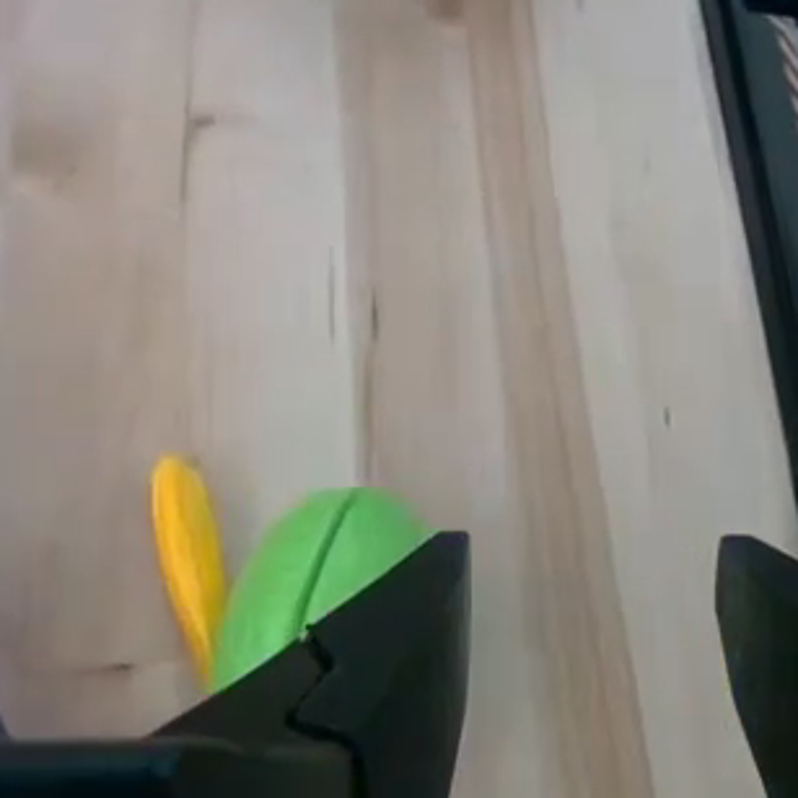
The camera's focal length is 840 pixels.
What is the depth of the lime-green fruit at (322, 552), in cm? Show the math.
Real span ≈ 4.8 cm
Opposite edges: (221, 629), (395, 498)
Span in the image = √((395 - 221)² + (629 - 498)²) = 218 px
Distance from the camera = focal length · real span / span in the image = 840 · 4.8 / 218 = 18.5 cm
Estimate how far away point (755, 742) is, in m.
0.093
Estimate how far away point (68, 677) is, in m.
0.198
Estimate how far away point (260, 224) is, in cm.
24.5
